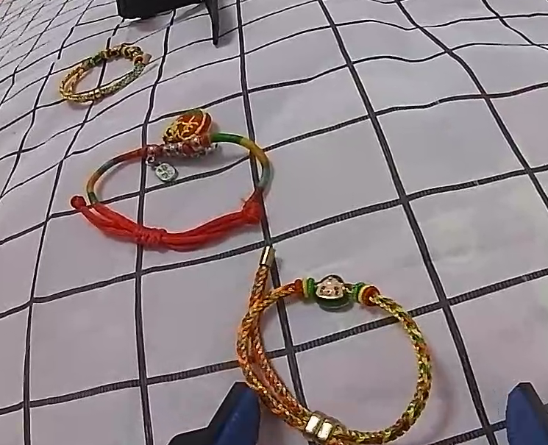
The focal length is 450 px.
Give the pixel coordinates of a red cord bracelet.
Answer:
(175, 198)

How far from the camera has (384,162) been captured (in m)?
0.153

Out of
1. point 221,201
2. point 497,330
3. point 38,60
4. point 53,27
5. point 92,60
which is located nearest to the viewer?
point 497,330

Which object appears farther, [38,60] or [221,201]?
[38,60]

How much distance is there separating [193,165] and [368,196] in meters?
0.072

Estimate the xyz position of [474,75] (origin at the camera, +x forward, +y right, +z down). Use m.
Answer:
(0.170, 0.080, -0.065)

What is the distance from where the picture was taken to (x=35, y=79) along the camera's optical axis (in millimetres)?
292

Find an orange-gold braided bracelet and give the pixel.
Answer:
(340,367)

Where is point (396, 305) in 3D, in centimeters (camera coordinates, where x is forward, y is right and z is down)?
(12.2, 3.4, 2.3)

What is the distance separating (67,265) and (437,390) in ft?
0.452

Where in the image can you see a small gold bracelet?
(101, 74)

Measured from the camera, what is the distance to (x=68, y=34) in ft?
1.081

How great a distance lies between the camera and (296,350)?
0.123m

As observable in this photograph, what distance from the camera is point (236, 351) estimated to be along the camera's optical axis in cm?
12.5

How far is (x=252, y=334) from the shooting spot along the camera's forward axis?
128 millimetres

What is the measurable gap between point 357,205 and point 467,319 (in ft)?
0.172

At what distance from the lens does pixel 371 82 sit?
180mm

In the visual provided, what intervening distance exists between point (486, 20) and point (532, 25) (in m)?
0.026

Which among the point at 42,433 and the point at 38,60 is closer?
the point at 42,433

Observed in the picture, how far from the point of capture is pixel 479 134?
151 mm
